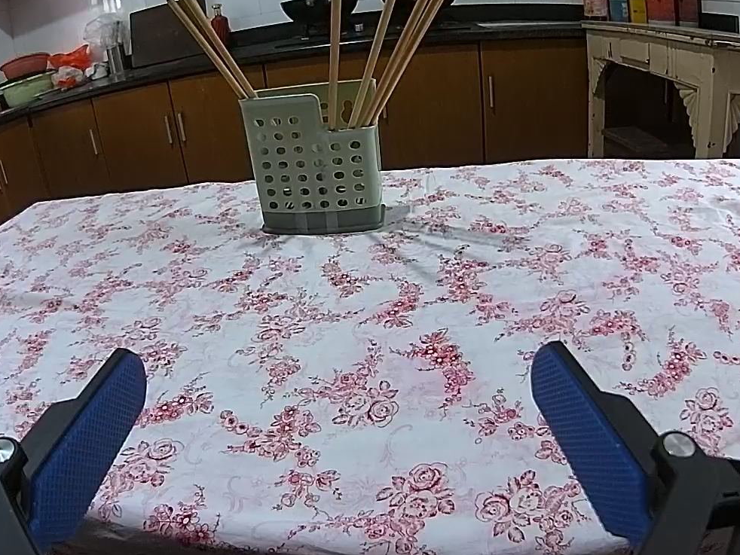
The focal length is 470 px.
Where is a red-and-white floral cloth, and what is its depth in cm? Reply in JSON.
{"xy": [338, 449], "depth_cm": 22.9}
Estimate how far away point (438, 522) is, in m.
0.18
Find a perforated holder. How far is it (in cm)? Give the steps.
Position in the image: (317, 177)
Opposite edges: (253, 167), (379, 152)
Size in the image = sqrt((379 - 253)**2 + (167 - 152)**2) = 127 px
Real size ~ 12.7 cm
Distance = focal length * real size / size in the image = 470 * 12.7 / 127 = 47.0 cm
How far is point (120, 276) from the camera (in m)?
0.43
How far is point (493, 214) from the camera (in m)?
0.48
